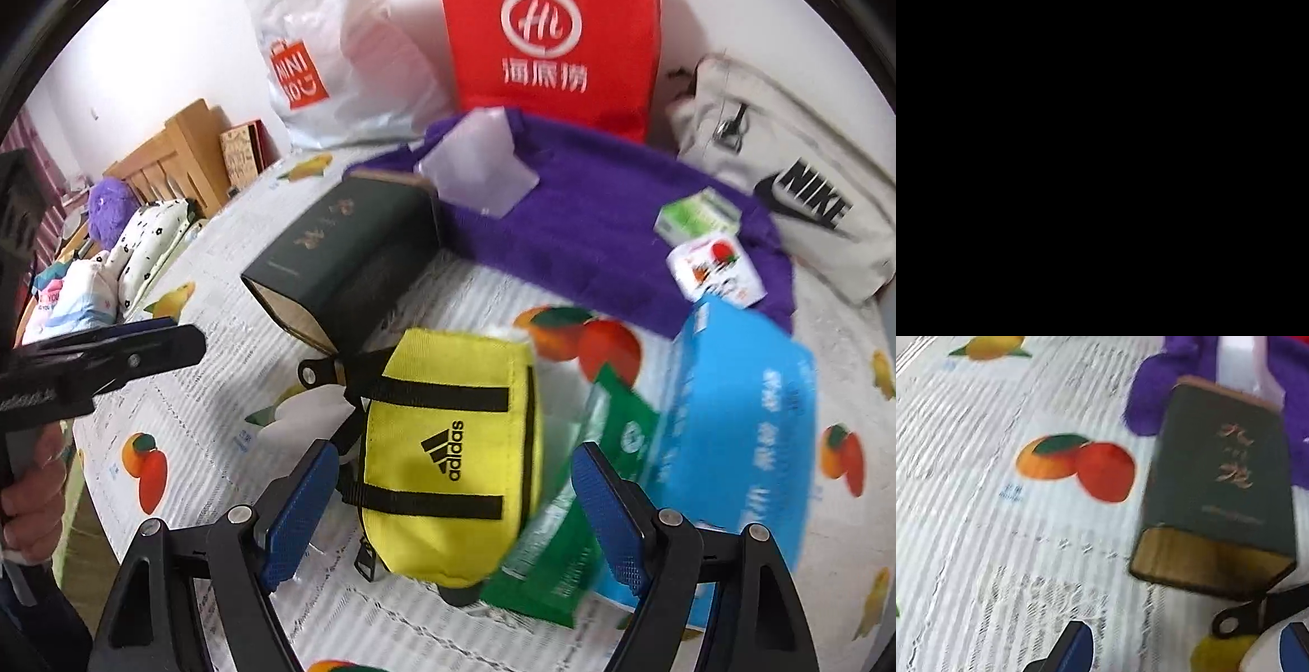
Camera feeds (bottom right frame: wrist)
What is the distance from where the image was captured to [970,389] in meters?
0.28

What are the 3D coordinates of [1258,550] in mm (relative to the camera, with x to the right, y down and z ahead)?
(71, 21, 148)

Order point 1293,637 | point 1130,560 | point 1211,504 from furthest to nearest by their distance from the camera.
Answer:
point 1130,560 > point 1211,504 > point 1293,637

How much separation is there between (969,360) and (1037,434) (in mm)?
131

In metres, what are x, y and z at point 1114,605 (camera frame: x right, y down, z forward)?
(0.006, 0.056, 0.192)

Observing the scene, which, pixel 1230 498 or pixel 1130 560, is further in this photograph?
pixel 1130 560

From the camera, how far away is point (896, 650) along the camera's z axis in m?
0.16

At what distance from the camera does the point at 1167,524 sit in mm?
152

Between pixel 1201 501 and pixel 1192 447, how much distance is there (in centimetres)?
3.4

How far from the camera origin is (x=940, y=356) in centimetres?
31.0

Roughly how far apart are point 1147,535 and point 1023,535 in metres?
0.09

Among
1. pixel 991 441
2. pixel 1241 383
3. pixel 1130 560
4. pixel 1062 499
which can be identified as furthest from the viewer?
pixel 1241 383

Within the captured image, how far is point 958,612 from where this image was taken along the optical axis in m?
0.18

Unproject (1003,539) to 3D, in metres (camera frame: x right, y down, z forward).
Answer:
(-0.061, 0.020, 0.208)

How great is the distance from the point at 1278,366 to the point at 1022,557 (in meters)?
0.35

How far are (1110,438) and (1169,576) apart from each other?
0.390 ft

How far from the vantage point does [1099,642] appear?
0.18 metres

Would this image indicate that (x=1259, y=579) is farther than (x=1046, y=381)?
No

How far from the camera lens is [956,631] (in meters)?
0.17

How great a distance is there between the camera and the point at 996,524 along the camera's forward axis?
21.4cm

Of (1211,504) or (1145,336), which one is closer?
(1211,504)

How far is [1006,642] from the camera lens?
0.568ft
